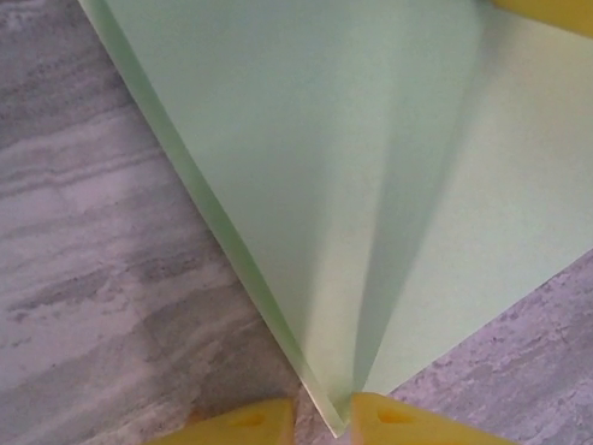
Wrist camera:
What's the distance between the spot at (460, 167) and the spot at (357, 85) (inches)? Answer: Just about 1.1 inches.
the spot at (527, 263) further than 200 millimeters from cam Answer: nope
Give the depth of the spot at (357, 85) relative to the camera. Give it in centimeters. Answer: Somewhere near 7.9 centimeters.
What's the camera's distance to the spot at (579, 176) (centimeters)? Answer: Maybe 10.3 centimeters.
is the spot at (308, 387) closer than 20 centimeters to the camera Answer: yep
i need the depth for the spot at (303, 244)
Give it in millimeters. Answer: Looks like 83 millimeters.
